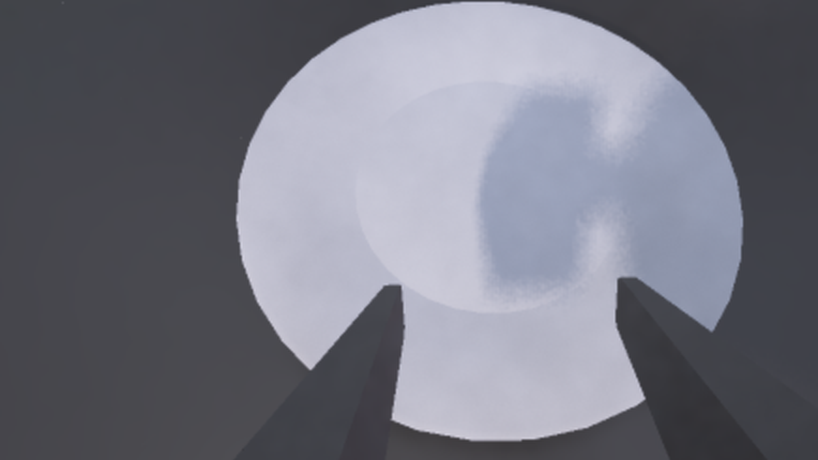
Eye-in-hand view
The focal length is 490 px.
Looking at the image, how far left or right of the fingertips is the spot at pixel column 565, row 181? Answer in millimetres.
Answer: Right 40 mm
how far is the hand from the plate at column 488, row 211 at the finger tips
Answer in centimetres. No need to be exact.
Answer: Around 11 cm
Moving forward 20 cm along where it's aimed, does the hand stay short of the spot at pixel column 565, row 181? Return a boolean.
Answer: False
